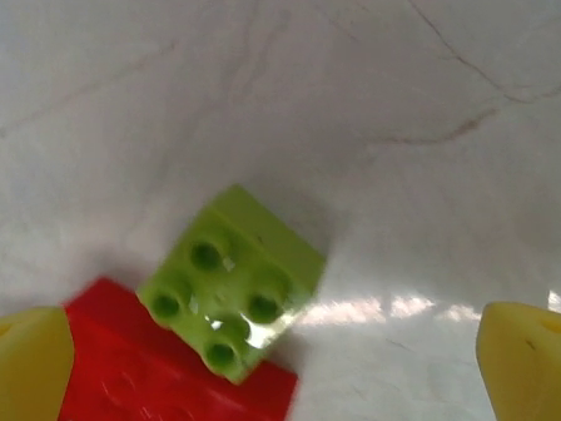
How wide is the lime-green four-stud brick @ (233, 281), for grasping purposes?
(a) 31 mm
(b) 52 mm
Answer:
a
Depth reading at the red brick @ (170, 387)?
(a) 119 mm
(b) 63 mm
Answer:
a
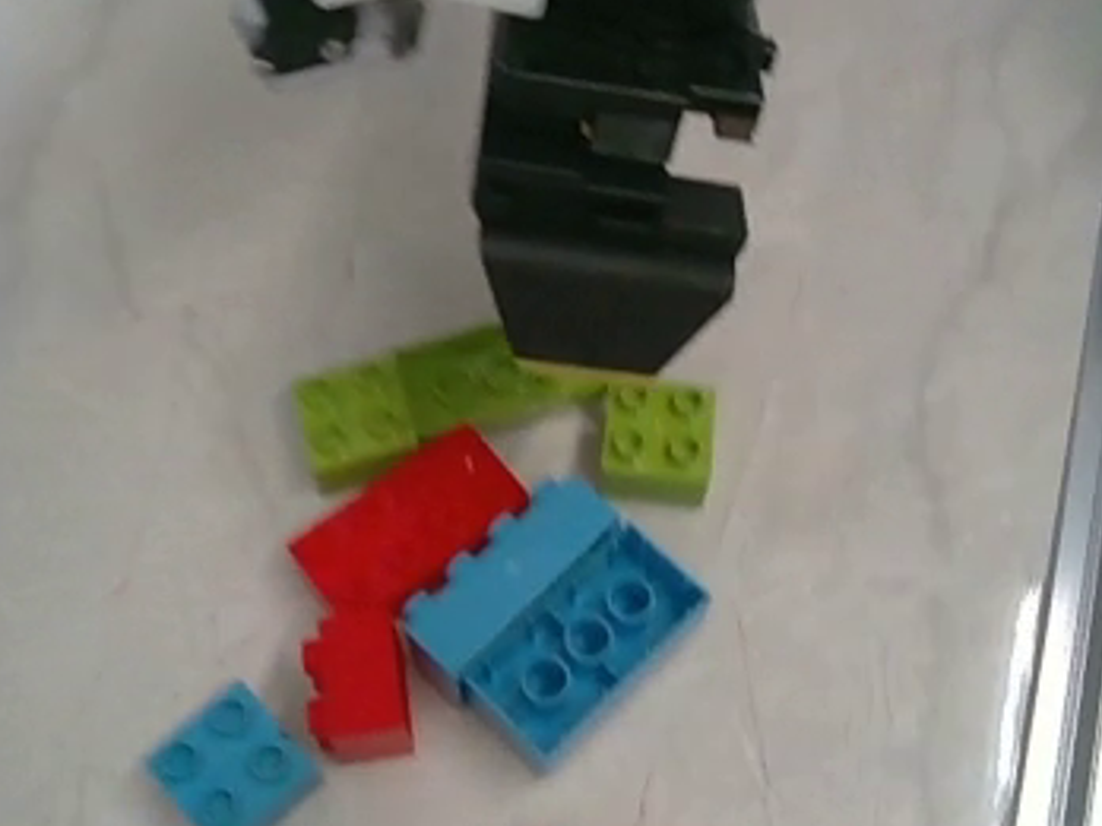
How wide is the small blue brick @ (232, 767), for grasping purposes?
(a) 62 mm
(b) 33 mm
(c) 17 mm
(d) 9 mm
Answer:
b
Depth reading at the small blue brick @ (232, 767)?
(a) 518 mm
(b) 847 mm
(c) 1384 mm
(d) 317 mm
Answer:
d
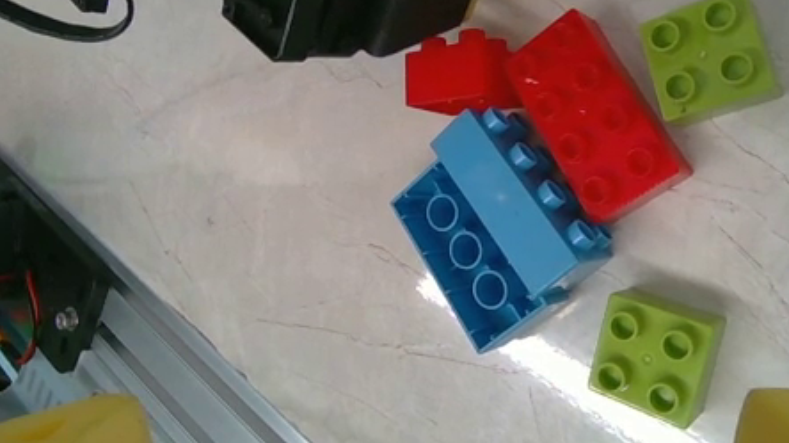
How wide is the lime green square @ (709, 56), for grasping purposes?
(a) 20 mm
(b) 8 mm
(c) 13 mm
(d) 32 mm
Answer:
d
Depth reading at the red brick @ (599, 111)?
(a) 98 mm
(b) 217 mm
(c) 146 mm
Answer:
b
